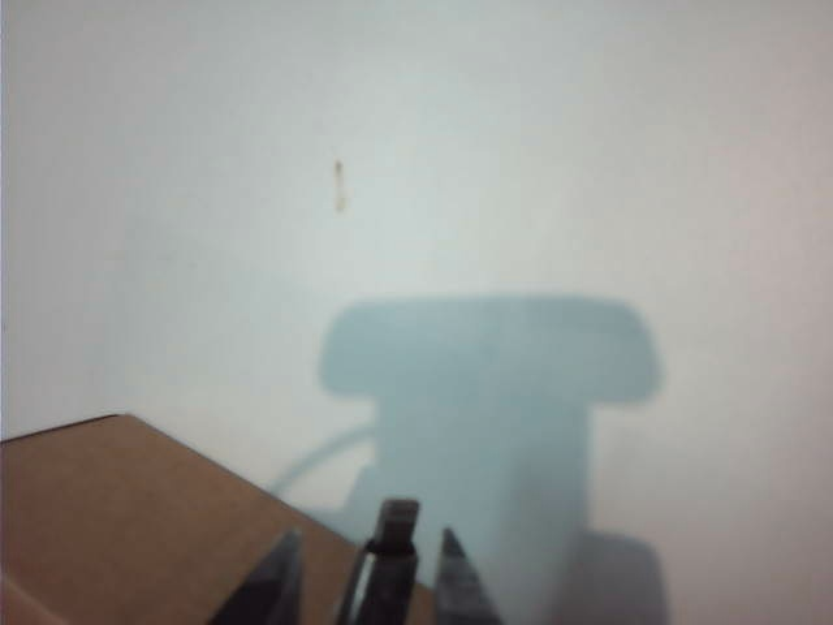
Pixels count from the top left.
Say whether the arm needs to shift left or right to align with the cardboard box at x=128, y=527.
Left
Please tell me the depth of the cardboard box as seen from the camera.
13.8 cm
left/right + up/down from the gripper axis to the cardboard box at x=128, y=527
6.1 cm to the left / 3.1 cm down
